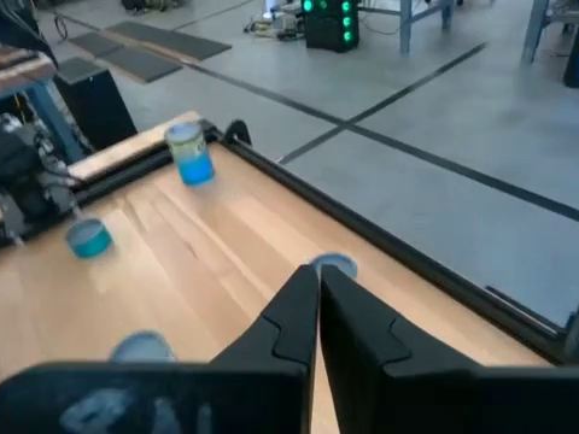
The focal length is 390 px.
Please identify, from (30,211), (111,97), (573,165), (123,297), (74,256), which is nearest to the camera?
(123,297)

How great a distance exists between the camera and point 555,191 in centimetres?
182.3

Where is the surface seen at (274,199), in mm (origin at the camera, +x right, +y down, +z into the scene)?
(-26, -30, 659)

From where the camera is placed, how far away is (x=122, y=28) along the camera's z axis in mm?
5556

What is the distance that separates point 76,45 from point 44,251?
19.144 ft

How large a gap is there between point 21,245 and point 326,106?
95.38 inches

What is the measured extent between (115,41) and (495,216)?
17.153 feet

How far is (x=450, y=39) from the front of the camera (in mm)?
3414

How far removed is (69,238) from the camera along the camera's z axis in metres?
0.62

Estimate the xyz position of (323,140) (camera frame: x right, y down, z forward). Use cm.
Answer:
(21.5, -48.7, 246.4)

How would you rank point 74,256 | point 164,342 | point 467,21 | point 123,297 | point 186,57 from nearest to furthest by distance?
1. point 164,342
2. point 123,297
3. point 74,256
4. point 467,21
5. point 186,57

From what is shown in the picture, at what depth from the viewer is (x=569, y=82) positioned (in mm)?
2498

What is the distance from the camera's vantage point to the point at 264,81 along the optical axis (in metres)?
3.37

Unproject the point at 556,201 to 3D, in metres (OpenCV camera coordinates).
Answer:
(1.207, -0.068, 1.768)

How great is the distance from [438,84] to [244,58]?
1.99 meters

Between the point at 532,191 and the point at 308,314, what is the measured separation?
211.4 centimetres

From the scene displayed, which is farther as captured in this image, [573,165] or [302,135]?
[302,135]

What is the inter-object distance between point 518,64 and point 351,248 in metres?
3.04

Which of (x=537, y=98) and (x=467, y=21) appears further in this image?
(x=467, y=21)

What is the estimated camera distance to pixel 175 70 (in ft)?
12.87

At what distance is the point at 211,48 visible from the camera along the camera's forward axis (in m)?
4.20

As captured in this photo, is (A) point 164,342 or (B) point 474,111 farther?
(B) point 474,111

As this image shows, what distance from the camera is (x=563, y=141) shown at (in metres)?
2.09
